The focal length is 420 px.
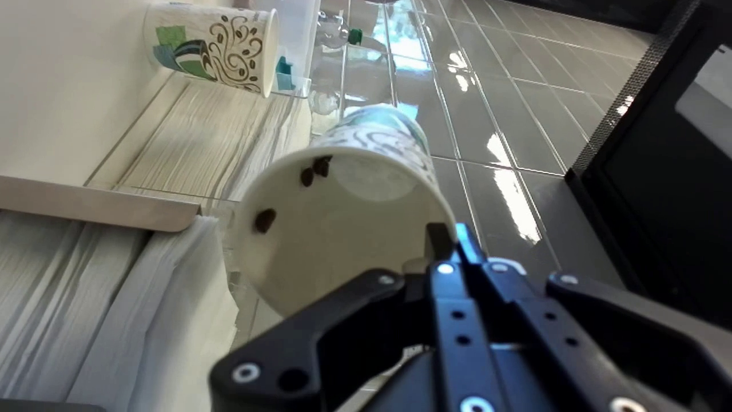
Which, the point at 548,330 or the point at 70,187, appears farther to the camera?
the point at 70,187

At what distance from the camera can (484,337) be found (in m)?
0.090

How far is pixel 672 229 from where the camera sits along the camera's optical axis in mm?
547

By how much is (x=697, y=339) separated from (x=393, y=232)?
0.138 meters

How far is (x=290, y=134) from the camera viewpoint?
48.0 cm

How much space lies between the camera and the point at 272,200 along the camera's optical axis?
0.183 m

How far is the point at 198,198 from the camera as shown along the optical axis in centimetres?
39.1

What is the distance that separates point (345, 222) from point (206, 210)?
0.203 m

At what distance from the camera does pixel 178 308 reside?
233 mm

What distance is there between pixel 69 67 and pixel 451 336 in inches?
12.98

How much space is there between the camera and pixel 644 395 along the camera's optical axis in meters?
0.072

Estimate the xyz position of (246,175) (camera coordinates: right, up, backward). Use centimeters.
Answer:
(-12.3, 3.2, -42.1)

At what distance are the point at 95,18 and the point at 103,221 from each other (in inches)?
7.13

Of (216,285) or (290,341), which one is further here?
(216,285)

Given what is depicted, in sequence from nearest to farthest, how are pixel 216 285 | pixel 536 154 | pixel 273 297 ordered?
pixel 273 297 < pixel 216 285 < pixel 536 154

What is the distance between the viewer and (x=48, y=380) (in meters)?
0.183

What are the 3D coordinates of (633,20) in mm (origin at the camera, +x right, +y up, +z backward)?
(1323, 933, -2102)

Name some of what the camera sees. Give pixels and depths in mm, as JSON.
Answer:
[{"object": "white patterned paper cup", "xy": [343, 245], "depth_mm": 214}]
